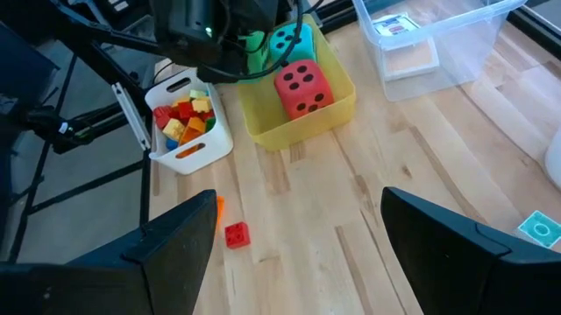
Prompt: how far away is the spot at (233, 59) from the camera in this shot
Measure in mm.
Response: 388 millimetres

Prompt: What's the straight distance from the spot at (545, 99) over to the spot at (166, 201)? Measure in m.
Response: 0.629 metres

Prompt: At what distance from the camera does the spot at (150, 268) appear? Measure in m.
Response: 0.060 metres

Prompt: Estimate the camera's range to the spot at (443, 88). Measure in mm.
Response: 465 millimetres

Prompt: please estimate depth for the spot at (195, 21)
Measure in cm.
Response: 28.6 centimetres

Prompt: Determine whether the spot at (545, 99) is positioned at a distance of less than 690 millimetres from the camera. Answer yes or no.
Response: yes

